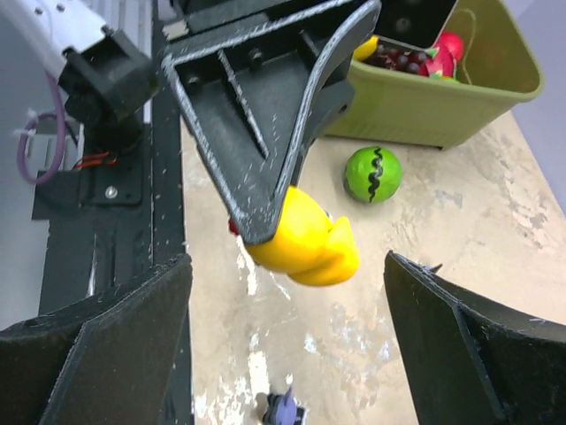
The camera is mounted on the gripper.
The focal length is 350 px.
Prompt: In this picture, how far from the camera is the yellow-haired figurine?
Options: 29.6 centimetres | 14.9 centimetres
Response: 14.9 centimetres

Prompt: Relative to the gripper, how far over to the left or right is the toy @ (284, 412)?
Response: left by 0.5 centimetres

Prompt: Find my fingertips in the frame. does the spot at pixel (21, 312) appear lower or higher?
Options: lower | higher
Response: lower

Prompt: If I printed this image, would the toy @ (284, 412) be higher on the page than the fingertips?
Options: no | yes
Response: no

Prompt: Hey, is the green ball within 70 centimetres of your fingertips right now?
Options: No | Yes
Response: Yes

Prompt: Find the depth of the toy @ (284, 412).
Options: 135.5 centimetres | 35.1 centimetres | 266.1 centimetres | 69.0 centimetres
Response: 35.1 centimetres

